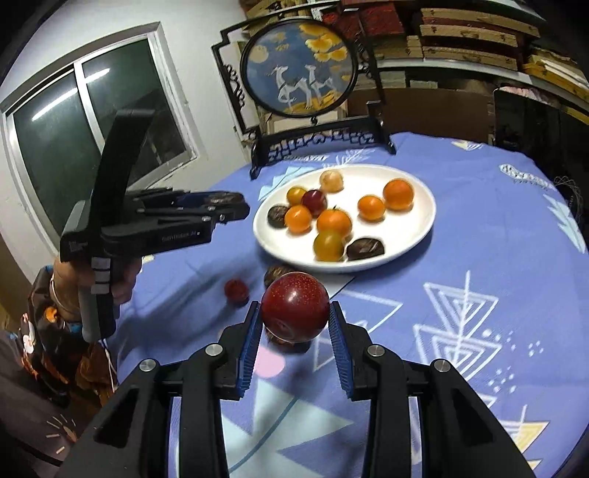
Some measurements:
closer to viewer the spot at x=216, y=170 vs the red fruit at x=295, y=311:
the red fruit at x=295, y=311
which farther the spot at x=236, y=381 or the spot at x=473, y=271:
the spot at x=473, y=271
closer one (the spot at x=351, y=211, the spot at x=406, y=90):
the spot at x=351, y=211
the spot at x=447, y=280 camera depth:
20 cm
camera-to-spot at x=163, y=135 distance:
116 cm
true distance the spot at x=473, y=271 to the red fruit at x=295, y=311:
21 cm
